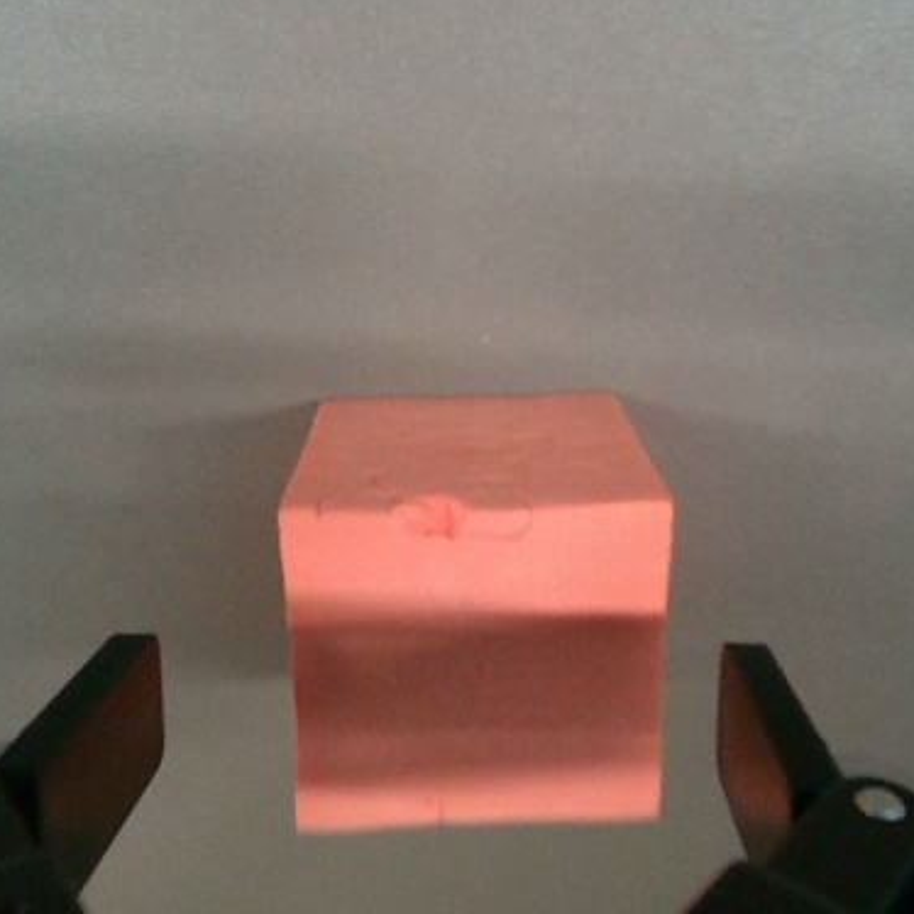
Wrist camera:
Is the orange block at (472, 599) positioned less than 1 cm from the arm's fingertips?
No.
